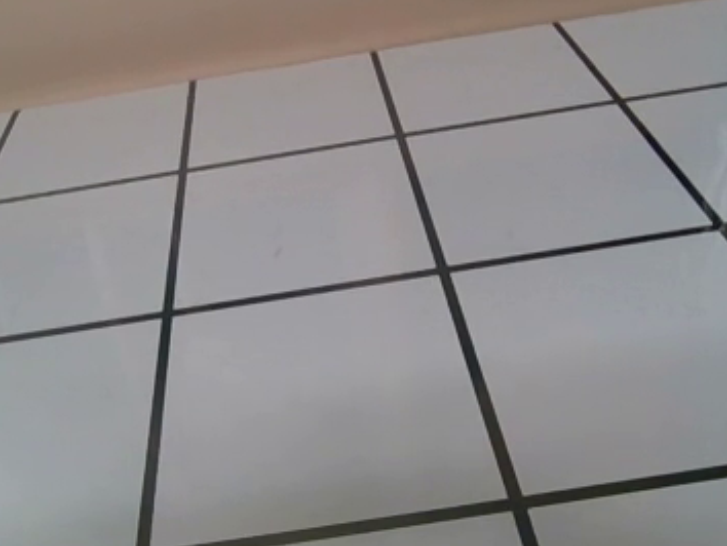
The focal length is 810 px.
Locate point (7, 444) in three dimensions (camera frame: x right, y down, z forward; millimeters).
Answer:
(-111, 54, 246)

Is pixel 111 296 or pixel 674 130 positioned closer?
pixel 111 296

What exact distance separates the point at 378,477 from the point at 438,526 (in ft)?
0.074

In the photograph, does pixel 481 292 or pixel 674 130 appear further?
pixel 674 130

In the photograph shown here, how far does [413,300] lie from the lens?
280mm

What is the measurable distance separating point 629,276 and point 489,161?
9.0 centimetres

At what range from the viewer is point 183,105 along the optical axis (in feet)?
1.375

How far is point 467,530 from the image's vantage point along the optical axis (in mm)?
208

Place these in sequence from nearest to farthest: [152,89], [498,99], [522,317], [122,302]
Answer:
[522,317] < [122,302] < [498,99] < [152,89]

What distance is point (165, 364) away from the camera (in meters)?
0.268

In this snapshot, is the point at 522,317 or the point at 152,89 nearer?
the point at 522,317

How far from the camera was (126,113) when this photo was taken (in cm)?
42.0

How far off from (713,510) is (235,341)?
15.2 centimetres

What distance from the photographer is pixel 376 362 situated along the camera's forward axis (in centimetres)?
25.9

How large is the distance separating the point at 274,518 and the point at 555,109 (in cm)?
23.8

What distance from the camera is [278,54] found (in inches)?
18.27

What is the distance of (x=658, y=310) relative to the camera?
26.4 centimetres

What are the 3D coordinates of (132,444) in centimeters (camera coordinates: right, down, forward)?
(-7.0, 5.2, 24.2)

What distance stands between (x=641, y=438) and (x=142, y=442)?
0.472 feet

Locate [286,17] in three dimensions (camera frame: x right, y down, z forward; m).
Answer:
(-0.044, -0.144, 0.458)

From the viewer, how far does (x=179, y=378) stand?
0.262 meters

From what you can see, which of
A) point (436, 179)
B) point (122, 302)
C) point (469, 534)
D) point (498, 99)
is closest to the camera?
point (469, 534)

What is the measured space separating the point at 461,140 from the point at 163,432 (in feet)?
0.623
